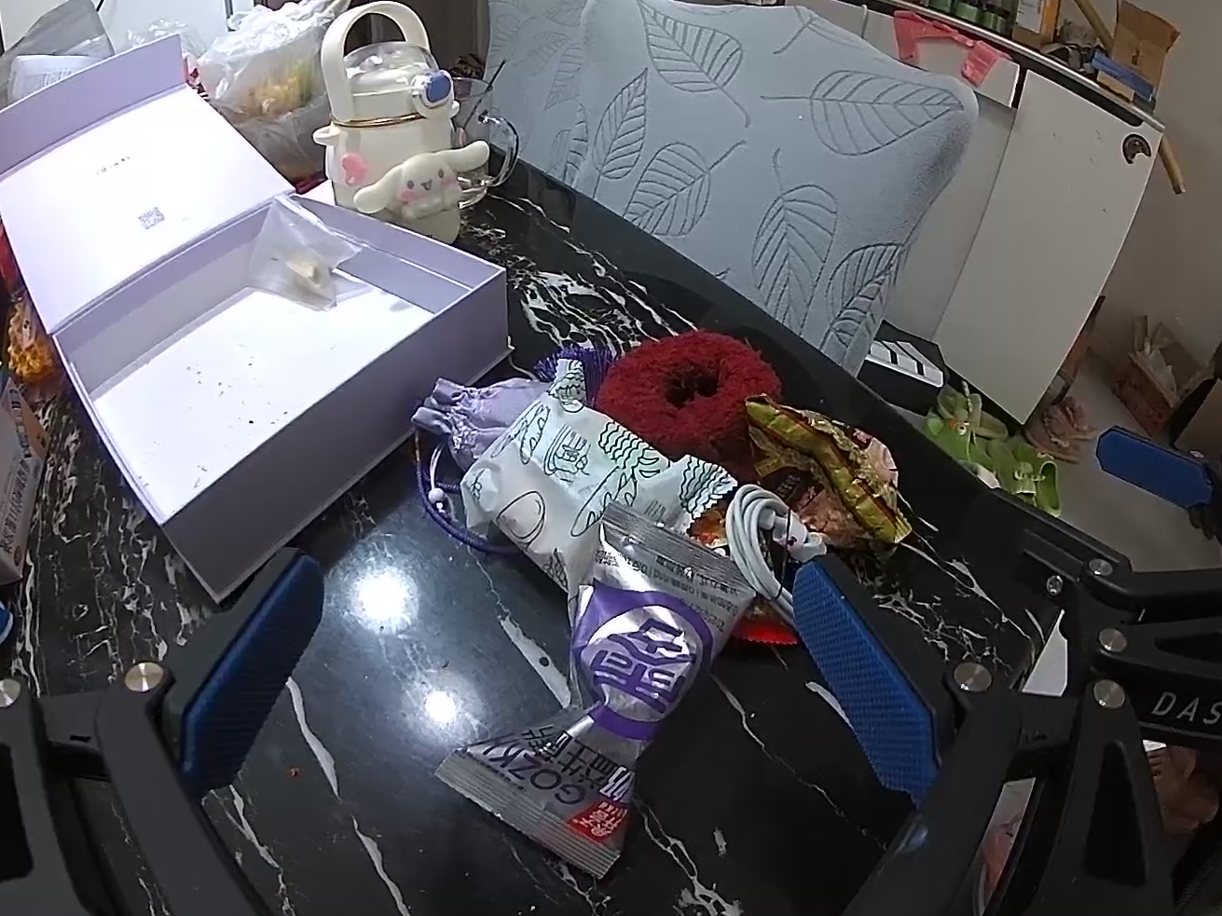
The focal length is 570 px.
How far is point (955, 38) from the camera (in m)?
0.906
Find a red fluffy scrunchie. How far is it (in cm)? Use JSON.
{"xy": [681, 390], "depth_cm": 27.0}
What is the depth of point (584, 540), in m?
0.208
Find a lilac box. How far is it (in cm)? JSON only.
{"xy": [236, 403], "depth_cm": 30.6}
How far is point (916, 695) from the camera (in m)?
0.061
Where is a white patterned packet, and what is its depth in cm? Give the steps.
Position in the image: (552, 474)
Opposite edges: (537, 565), (633, 434)
Size in pixels = sqrt((633 - 537)**2 + (565 - 434)**2) = 162 px
Physical size ~ 6.6 cm
Depth = focal length * physical size / size in pixels = 570 * 6.6 / 162 = 23.2 cm
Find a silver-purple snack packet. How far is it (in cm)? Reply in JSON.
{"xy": [660, 605], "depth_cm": 18.2}
